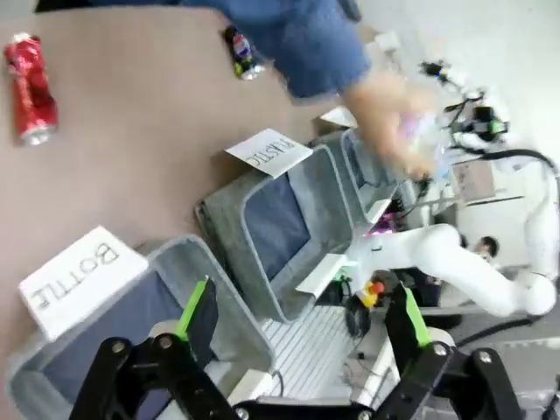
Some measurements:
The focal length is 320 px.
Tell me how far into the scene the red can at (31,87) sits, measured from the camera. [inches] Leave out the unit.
10.0

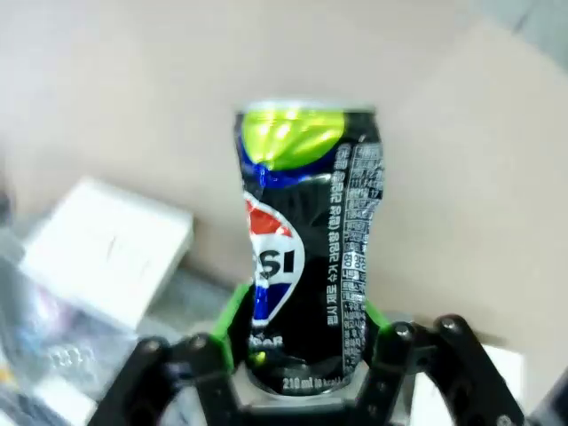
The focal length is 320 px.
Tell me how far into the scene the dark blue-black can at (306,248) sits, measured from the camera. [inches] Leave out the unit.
3.8

